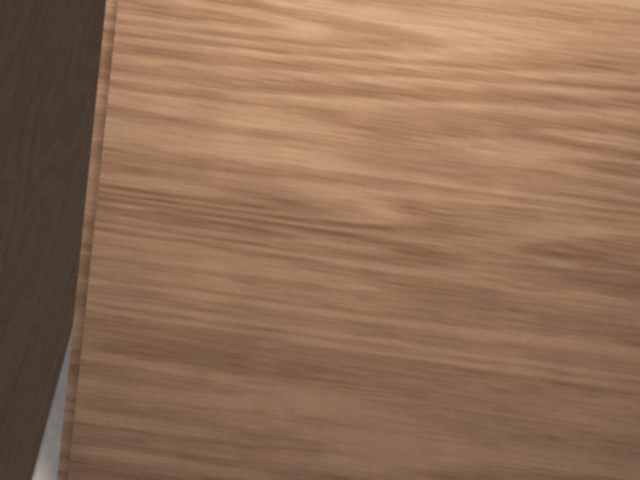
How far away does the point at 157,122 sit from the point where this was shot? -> The point at 157,122 sits about 5.8 ft away.
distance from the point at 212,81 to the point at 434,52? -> About 0.5 ft apart.
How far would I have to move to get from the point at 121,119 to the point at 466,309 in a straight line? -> Estimated: 0.8 ft.
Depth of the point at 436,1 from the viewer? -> 5.6 ft, roughly.
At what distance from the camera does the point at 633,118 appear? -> It's about 5.7 ft away.
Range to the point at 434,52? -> It's about 5.7 ft away.
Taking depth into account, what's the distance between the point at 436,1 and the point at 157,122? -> My estimate is 0.6 ft.
